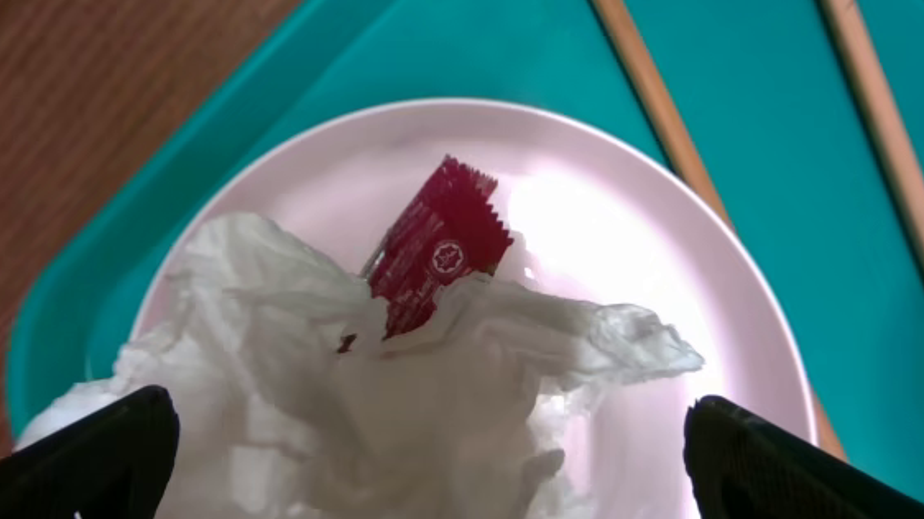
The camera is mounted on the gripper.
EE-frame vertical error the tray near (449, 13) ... up by 0.059 meters
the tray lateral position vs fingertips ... right by 0.006 meters
